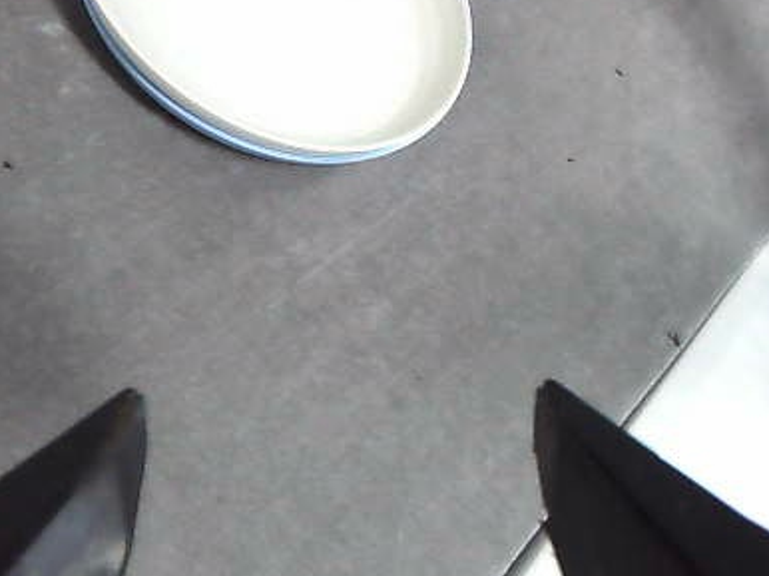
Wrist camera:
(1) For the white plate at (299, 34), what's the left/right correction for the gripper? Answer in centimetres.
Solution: 2.3 centimeters left
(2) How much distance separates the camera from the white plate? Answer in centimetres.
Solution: around 44.7 centimeters
